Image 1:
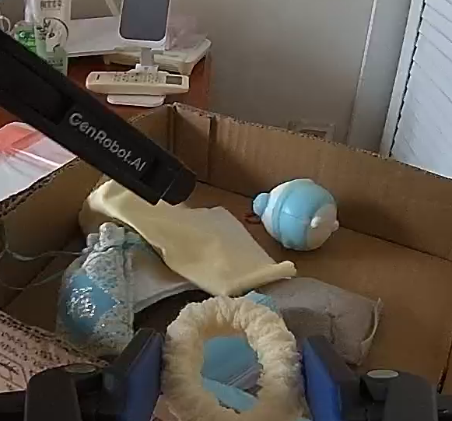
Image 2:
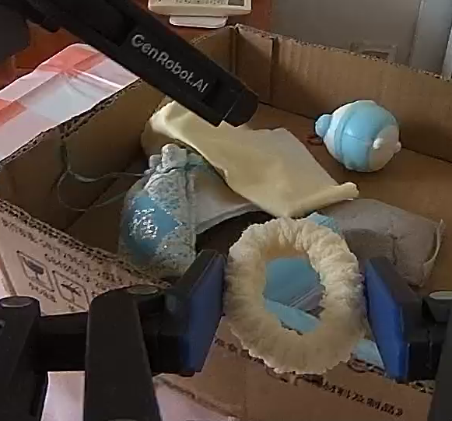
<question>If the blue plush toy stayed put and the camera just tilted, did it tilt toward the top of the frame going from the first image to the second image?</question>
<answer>no</answer>
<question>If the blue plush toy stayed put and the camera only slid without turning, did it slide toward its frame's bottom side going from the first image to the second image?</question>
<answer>yes</answer>
